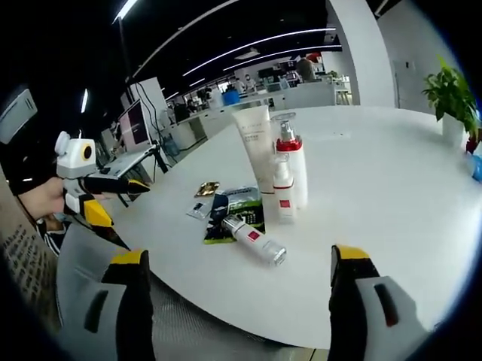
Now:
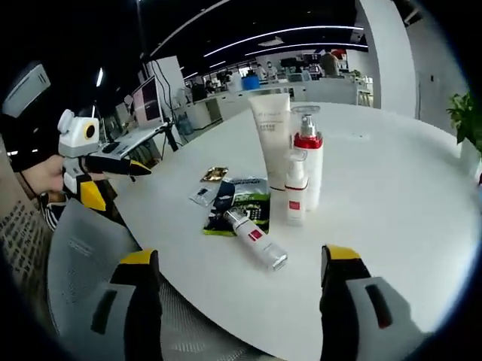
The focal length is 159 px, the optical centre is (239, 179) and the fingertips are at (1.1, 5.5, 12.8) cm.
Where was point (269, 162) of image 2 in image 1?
[257, 170]
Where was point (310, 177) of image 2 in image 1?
[296, 177]
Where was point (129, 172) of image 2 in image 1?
[129, 191]
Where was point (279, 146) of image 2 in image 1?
[264, 153]
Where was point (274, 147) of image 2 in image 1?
[259, 155]
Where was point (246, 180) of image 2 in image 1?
[238, 190]
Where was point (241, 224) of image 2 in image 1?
[238, 229]
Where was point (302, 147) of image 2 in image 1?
[284, 151]
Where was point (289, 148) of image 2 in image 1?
[272, 154]
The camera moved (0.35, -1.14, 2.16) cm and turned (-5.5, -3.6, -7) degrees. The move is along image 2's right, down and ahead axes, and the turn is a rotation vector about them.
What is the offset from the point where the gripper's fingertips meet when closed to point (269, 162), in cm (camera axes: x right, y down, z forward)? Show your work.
Same point in image 1: (257, 170)
Lens distortion: small
With the camera's turn undone = (257, 170) rotated by (5.5, 3.6, 7) degrees = (269, 157)
Disparity in y = 157 - 162 = -5 px, too small to triangulate
Depth: about 24.1 cm
Right of the camera = (x - centre x) * depth / focal length = (269 - 239) * 24.1 / 159 = 4.5 cm
Down from the camera = (y - centre y) * depth / focal length = (162 - 179) * 24.1 / 159 = -2.6 cm
From the fingertips = (right, down, depth) - fingertips = (4.5, -2.6, 24.1) - (1.1, 5.5, 12.8) = (3.4, -8.1, 11.3) cm
Between the fingers? no
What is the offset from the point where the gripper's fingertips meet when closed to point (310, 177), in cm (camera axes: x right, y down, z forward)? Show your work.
Same point in image 1: (296, 177)
Lens distortion: small
With the camera's turn undone = (296, 177) rotated by (5.5, 3.6, 7) degrees = (309, 169)
Disparity in y = 169 - 177 = -8 px, too small to triangulate
Depth: about 20.7 cm
Right of the camera: about 9.9 cm
Down from the camera: about -0.4 cm
From the fingertips = (right, down, depth) - fingertips = (9.9, -0.4, 20.7) - (1.1, 5.5, 12.8) = (8.8, -5.9, 7.9) cm
Between the fingers? no
